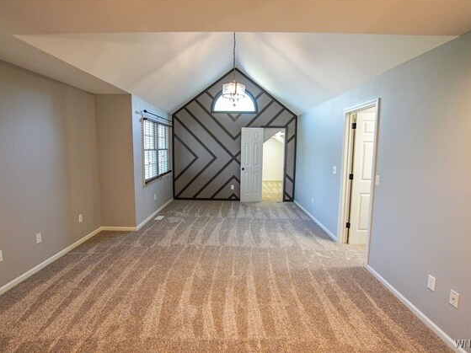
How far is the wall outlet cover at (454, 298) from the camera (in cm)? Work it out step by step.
Opposite edges: (455, 290), (453, 306)
Real span ≈ 11.7 cm
Span in pixels = √((455 − 453)² + (306 − 290)²) = 16 px
Focal length ≈ 240 px
Distance = focal length × real span / span in pixels = 240 × 11.7 / 16 = 175.5 cm
